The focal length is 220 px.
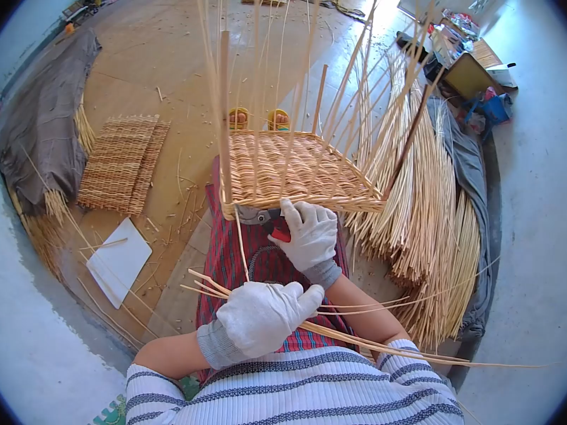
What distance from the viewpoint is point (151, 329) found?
70.8cm

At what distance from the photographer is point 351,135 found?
1090 millimetres

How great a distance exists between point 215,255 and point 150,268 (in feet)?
1.699

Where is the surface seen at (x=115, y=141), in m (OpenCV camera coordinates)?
(-0.845, -0.357, 0.813)

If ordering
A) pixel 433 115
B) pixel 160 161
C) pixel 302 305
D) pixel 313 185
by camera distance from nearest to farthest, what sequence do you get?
pixel 302 305
pixel 313 185
pixel 160 161
pixel 433 115

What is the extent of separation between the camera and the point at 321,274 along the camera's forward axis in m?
0.385

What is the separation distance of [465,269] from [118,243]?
1.758 m

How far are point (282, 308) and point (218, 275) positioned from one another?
270 millimetres

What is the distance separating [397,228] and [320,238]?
2.161 feet

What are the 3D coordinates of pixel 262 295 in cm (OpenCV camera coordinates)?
(-2.5, 9.6, 24.0)

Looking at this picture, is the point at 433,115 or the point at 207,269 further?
the point at 433,115

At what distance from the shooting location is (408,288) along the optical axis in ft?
3.034

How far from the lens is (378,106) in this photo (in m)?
1.162

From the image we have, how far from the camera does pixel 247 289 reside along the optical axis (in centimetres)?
25.3

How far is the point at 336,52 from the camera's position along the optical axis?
4.075 ft

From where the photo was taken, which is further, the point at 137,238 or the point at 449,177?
the point at 449,177

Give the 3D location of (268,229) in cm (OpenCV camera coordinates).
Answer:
(-2.9, 3.3, 41.8)

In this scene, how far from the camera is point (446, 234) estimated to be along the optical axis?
922 millimetres

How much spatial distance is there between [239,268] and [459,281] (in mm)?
1183

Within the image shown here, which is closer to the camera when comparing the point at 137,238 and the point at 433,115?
the point at 137,238

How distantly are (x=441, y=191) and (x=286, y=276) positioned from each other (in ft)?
3.390

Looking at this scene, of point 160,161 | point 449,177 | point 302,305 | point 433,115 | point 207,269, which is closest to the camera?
point 302,305

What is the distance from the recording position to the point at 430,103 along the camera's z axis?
4.249 ft
